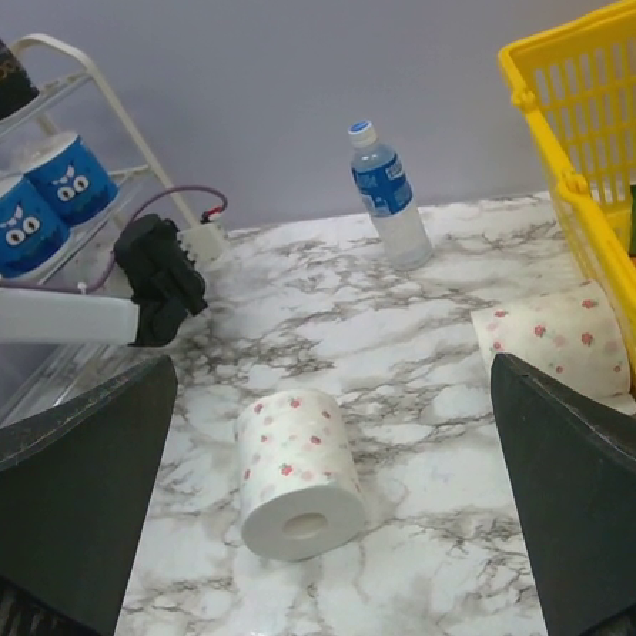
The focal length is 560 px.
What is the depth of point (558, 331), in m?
0.47
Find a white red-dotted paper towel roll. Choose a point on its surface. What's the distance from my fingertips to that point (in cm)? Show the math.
Where the fingertips would meet: at (328, 371), depth ≈ 14.9 cm
White red-dotted paper towel roll: at (301, 504), depth ≈ 46.3 cm
Forward = object depth - fingertip depth = 46.3 - 14.9 = 31.4 cm
Right of the fingertips ≈ -3.5 cm
Down from the fingertips ≈ 15.2 cm
Straight-line distance = √(forward² + right² + down²) = √(31.4² + (-3.5)² + 15.2²) = 35.1 cm
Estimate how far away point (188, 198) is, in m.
1.04
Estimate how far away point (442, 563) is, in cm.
46.8
